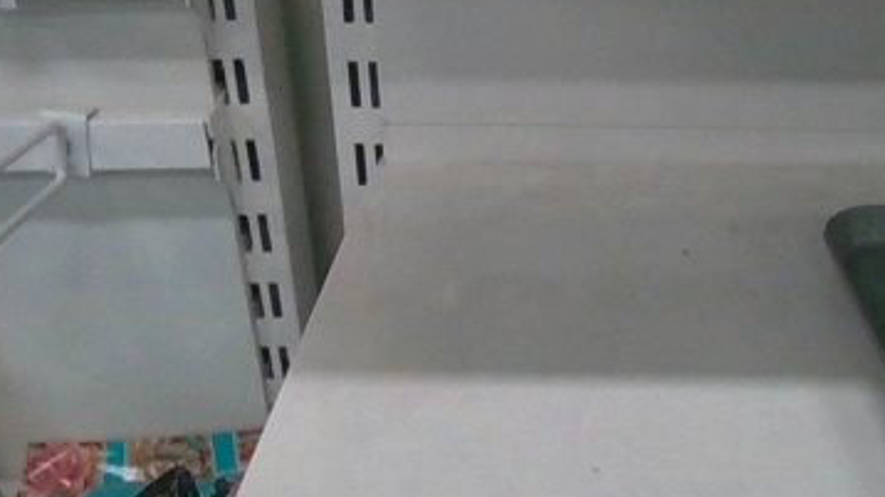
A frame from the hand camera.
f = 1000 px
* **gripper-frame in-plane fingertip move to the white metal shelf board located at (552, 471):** 7 mm right / 166 mm down
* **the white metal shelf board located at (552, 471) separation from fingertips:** 244 mm
